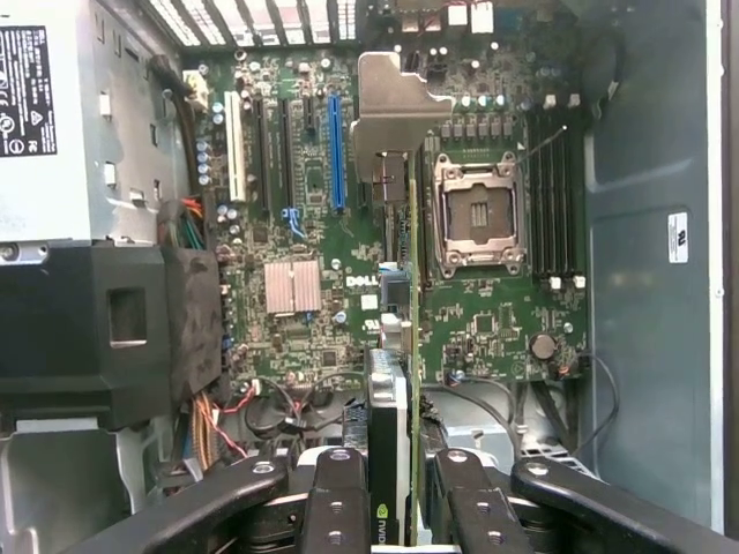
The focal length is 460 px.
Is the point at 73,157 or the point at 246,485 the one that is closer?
the point at 246,485

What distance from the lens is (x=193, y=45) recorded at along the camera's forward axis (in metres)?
0.355

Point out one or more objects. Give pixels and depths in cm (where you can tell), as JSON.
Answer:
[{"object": "motherboard", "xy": [491, 329], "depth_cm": 38.4}, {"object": "gpu", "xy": [390, 398]}]

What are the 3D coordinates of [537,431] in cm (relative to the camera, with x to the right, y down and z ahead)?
(15.2, 13.4, 40.7)

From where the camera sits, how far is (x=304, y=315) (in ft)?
1.242

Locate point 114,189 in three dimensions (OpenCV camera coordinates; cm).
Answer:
(-14.4, -5.3, 25.7)

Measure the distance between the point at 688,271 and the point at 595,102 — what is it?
0.166 metres

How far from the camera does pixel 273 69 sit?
1.213 ft

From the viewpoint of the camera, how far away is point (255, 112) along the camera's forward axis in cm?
36.6

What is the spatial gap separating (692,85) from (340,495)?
29.9 cm

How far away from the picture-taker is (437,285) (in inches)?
15.01

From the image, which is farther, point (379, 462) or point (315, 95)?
point (315, 95)

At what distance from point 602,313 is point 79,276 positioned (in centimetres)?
36.4

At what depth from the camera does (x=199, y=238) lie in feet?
1.137

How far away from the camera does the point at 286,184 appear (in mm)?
371

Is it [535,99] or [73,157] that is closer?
[73,157]

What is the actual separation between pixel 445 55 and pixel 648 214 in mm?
199

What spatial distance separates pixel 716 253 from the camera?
237 mm
